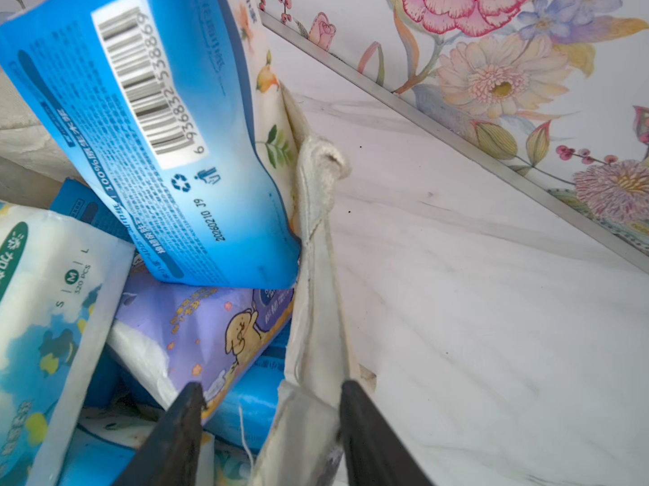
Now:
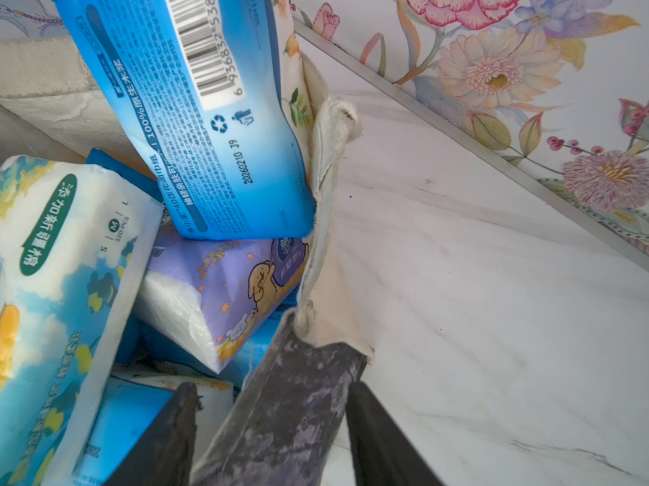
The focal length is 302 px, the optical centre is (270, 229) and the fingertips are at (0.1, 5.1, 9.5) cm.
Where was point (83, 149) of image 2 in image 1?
[59, 177]
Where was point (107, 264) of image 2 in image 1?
[64, 319]
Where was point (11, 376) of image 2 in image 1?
out of view
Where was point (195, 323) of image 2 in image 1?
[163, 387]
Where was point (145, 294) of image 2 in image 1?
[113, 345]
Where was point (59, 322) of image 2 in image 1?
[4, 392]
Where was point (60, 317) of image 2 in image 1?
[5, 387]
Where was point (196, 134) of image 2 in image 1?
[157, 191]
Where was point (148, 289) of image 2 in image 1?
[116, 342]
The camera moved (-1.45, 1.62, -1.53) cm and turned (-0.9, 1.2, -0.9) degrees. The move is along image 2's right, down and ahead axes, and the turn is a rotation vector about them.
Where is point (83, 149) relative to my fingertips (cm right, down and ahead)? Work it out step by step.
In image 1: (59, 177)
Lens distortion: small
Without the rotation = (59, 177) rotated by (0.9, -1.2, 0.9) degrees = (50, 168)
Shift in x = 50 − 83 = -33 px
Pixels from centre = 50 − 270 = -220 px
Depth = (focal length × move right − pixels from centre × move ahead) / shift = (302 × (-1.45) − (-220) × (-1.53)) / (-33) = (-437.9 − 336.6) / (-33) = -774.5 / (-33) = 23.5 cm
Right of the camera ≈ -14.5 cm
Down from the camera ≈ -5.8 cm
Offset = (right, down, depth) − fingertips = (-14.5, -5.8, 23.5) − (0.1, 5.1, 9.5) = (-14.6, -10.9, 14.0) cm
Would closing now pinch that exact spot? no
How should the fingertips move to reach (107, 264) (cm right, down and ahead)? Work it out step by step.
In image 1: (64, 319)
Lens distortion: small
Without the rotation = (64, 319) rotated by (0.9, -1.2, 0.9) degrees = (54, 312)
Shift in x = 54 − 107 = -53 px
Pixels from centre = 54 − 270 = -216 px
Depth = (focal length × move right − pixels from centre × move ahead) / shift = (302 × (-1.45) − (-216) × (-1.53)) / (-53) = (-437.9 − 330.48) / (-53) = -768.38 / (-53) = 14.5 cm
Right of the camera = (x − centre x) × depth / focal length = (107 − 270) × 14.5 / 302 = -7.8 cm
Down from the camera = (y − centre y) × depth / focal length = (264 − 229) × 14.5 / 302 = 1.7 cm
Offset = (right, down, depth) − fingertips = (-7.8, 1.7, 14.5) − (0.1, 5.1, 9.5) = (-7.9, -3.4, 5.0) cm
Would closing now pinch that exact spot? no
